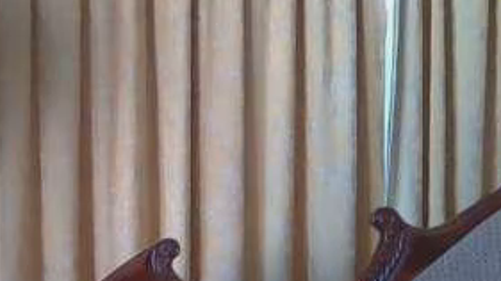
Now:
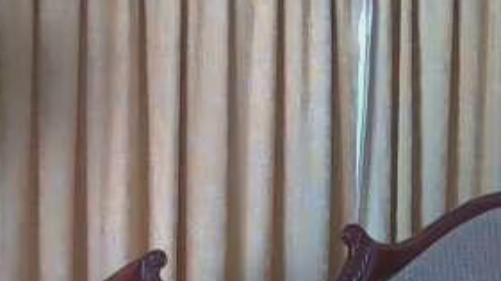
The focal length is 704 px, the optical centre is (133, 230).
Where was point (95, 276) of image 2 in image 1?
[102, 268]
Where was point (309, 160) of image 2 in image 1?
[333, 138]
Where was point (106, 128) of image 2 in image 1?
[111, 107]
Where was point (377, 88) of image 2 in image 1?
[406, 57]
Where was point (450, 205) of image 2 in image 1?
[488, 185]
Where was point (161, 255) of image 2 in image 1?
[173, 244]
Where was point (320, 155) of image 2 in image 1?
[344, 132]
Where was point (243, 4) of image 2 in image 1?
out of view
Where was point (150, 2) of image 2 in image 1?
out of view
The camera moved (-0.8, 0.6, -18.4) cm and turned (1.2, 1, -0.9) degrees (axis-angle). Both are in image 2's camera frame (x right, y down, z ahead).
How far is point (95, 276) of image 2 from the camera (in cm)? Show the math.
Match in image 1: (102, 268)
Lens distortion: small
With the camera's turn undone = (102, 268) rotated by (-1.2, -1, 0.9) degrees = (89, 282)
Parallax in x = 89 - 95 = -6 px, too small to triangulate
Estimated depth ~ 256.4 cm
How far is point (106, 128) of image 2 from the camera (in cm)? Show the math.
Match in image 1: (111, 107)
Lens distortion: small
With the camera's turn undone = (111, 107) rotated by (-1.2, -1, 0.9) degrees = (101, 122)
Parallax in y = 122 - 128 = -6 px, too small to triangulate
Estimated depth ~ 254.1 cm
